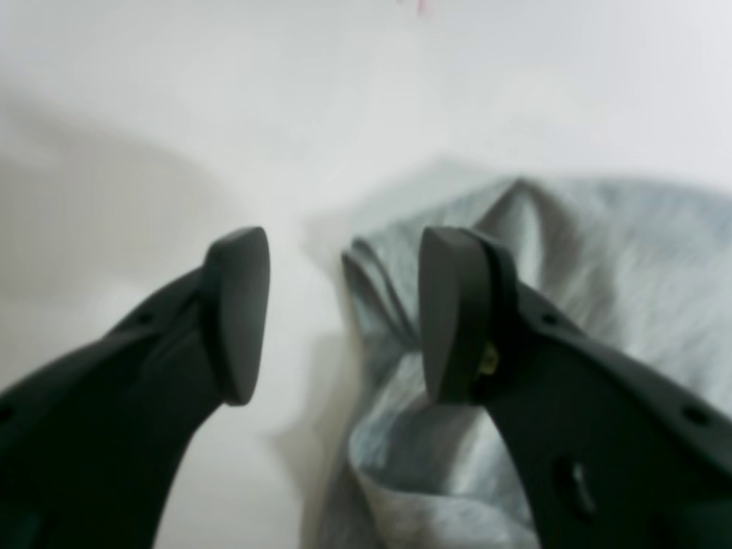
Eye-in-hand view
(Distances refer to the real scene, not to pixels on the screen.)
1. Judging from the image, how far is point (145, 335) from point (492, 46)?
17.8 centimeters
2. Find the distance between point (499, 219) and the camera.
16.0 centimeters
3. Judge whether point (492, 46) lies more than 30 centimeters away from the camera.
no
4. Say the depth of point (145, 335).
7.1 centimeters
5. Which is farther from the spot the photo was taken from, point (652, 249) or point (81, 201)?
point (652, 249)
